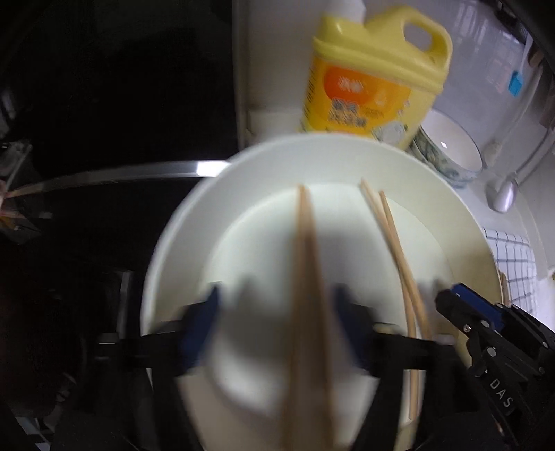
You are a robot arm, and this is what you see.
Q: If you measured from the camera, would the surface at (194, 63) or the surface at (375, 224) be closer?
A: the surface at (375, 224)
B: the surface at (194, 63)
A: B
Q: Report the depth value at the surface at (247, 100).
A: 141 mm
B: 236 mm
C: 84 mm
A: B
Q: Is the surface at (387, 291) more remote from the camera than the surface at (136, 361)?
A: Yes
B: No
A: A
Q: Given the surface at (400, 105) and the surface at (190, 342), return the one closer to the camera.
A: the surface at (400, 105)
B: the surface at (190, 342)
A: B
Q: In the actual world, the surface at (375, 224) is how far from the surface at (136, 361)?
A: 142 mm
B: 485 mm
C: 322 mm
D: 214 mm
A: D
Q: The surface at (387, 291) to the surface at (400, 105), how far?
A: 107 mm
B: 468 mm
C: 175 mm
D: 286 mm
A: C
